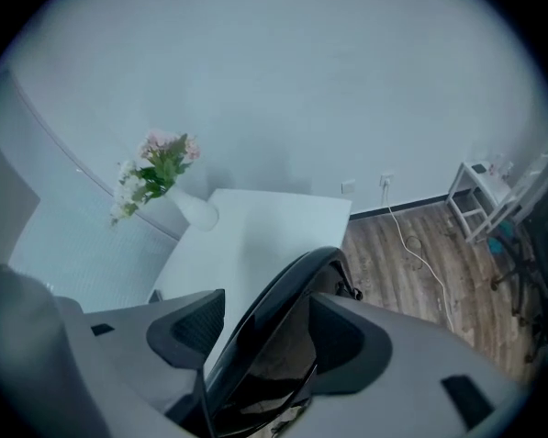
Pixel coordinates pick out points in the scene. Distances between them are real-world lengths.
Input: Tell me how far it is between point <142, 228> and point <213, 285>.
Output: I get 70.7 centimetres.
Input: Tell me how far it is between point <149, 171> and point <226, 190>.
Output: I get 34.9 centimetres.
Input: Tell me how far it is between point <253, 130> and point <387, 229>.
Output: I get 113.8 centimetres.
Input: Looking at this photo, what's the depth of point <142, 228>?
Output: Roughly 64.1 centimetres.
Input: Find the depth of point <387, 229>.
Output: The camera is 91.0 centimetres from point <387, 229>.
